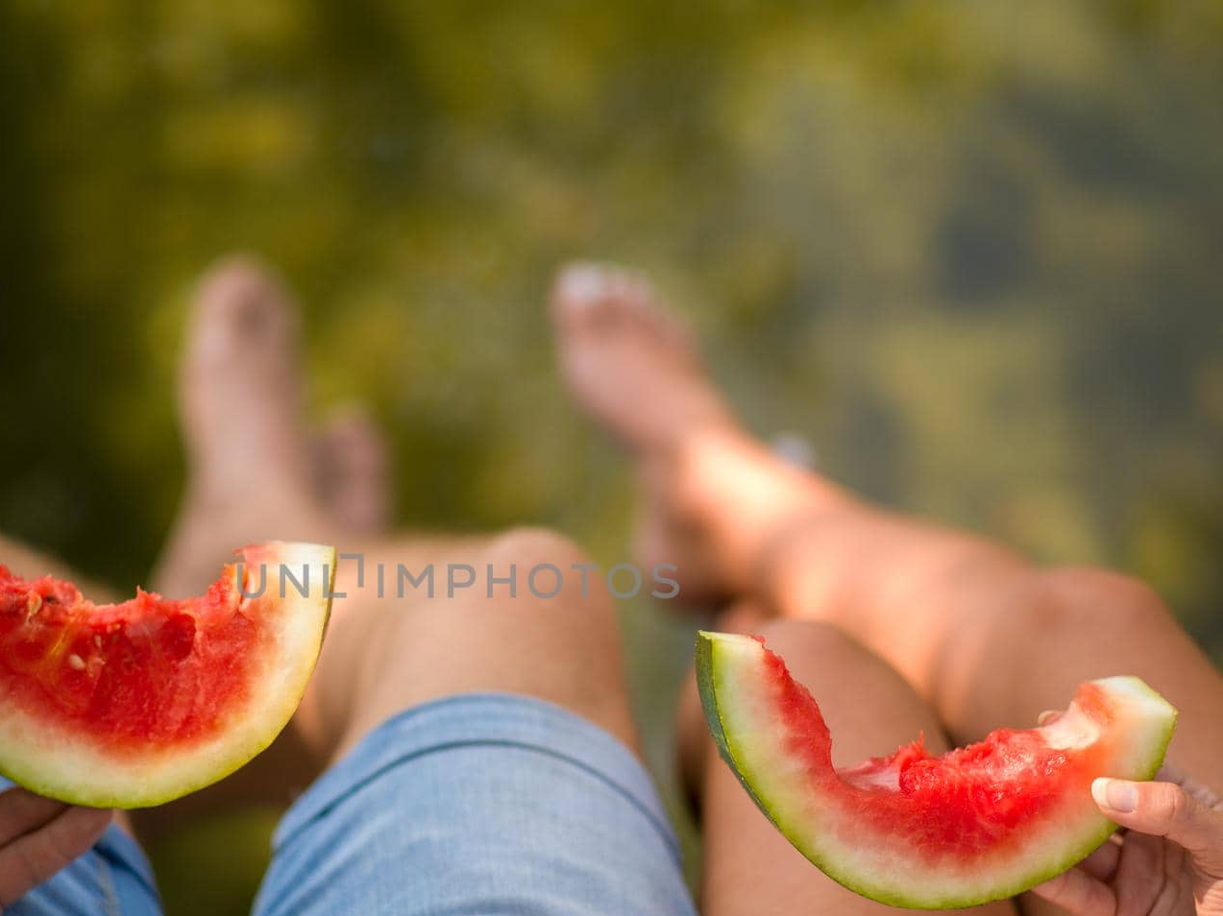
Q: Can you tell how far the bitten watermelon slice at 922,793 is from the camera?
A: 94.0cm
